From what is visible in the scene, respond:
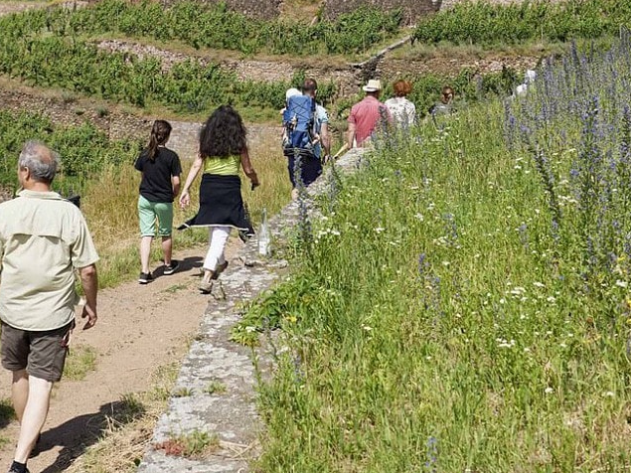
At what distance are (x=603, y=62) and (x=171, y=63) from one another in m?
23.0

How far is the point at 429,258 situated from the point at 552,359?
4.67 feet

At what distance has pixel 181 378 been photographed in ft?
12.5

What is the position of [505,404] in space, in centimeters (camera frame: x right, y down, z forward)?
(66, 59, 308)

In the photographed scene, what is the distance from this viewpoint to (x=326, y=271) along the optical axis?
4529mm

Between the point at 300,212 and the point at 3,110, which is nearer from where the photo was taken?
the point at 300,212

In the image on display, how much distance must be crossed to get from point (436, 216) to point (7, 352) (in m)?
2.58

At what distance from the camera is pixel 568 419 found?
299 cm

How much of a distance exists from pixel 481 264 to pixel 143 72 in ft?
87.9

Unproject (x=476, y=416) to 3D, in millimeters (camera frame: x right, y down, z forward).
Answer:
(553, 623, 3015)

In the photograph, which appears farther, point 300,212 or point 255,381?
point 300,212

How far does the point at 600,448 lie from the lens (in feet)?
8.98

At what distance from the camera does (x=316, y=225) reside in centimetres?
545

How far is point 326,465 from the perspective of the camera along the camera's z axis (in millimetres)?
2916

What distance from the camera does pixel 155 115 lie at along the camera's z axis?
2691cm

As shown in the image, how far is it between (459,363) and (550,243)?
1201 mm

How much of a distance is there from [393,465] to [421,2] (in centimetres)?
2757

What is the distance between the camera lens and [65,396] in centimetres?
597

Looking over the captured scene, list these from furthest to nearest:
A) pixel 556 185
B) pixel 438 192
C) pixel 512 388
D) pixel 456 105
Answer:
pixel 456 105
pixel 438 192
pixel 556 185
pixel 512 388

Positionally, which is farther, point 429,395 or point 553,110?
point 553,110

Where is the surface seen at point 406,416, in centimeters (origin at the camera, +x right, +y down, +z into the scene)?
(32, 64, 310)

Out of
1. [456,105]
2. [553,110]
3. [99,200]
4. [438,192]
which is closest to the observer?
[438,192]

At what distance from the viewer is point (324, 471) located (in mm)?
2893
